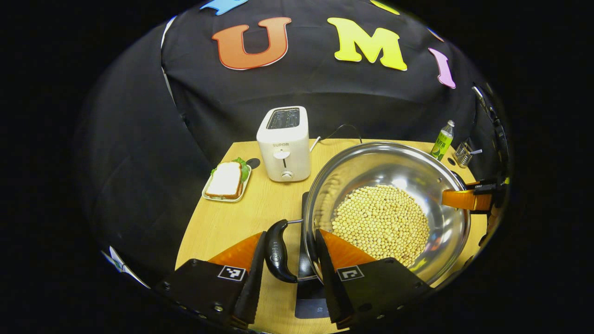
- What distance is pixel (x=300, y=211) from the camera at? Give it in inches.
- Roughly 12.6 inches from the viewpoint.
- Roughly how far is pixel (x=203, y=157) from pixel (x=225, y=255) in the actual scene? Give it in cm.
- Looks like 64.8 centimeters.
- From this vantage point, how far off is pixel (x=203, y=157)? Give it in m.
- 0.591 meters or so.
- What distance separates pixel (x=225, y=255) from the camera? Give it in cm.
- I'd estimate 8.1 centimeters.
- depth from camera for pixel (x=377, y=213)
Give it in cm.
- Estimated at 18.5 centimeters.
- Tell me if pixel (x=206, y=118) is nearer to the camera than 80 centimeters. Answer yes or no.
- Yes.
